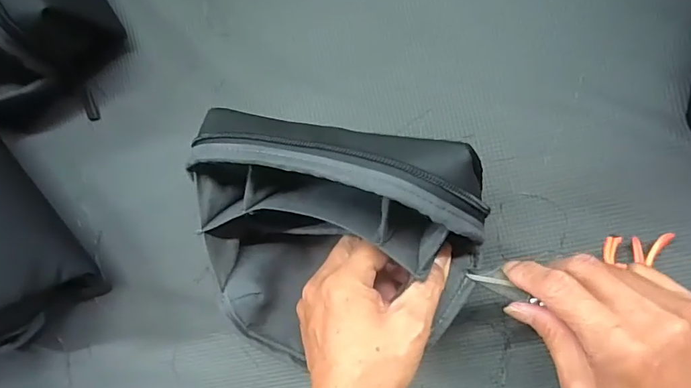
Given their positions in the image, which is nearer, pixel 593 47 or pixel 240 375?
pixel 593 47

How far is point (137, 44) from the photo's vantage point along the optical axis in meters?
0.387

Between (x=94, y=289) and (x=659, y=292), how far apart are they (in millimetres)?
394

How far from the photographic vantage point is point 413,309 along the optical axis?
23.4cm

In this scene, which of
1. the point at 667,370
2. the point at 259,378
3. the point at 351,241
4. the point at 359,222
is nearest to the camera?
the point at 667,370

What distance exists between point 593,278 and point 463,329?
0.145 meters

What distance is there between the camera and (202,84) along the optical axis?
38.4 cm

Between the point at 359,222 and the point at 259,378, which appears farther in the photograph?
the point at 259,378

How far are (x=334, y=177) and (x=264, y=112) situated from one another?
0.185 m

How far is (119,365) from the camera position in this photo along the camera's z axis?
0.397m

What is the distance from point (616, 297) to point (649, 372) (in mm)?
33

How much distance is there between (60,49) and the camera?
13.31 inches

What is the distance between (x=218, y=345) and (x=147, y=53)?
0.252 metres

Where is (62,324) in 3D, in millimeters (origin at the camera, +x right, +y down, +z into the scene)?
(-250, 115, 404)

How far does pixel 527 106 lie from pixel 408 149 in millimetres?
163

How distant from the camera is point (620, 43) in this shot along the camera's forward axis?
0.328m

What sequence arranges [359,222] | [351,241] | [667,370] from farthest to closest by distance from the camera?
[351,241], [359,222], [667,370]

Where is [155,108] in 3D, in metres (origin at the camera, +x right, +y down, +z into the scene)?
(-0.161, -0.072, 0.393)

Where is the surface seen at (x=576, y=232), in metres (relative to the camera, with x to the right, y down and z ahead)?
(0.167, 0.028, 0.337)

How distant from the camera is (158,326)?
394 mm

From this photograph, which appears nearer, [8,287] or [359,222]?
[359,222]

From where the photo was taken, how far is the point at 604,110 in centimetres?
33.1

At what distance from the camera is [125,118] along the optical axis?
1.293 ft
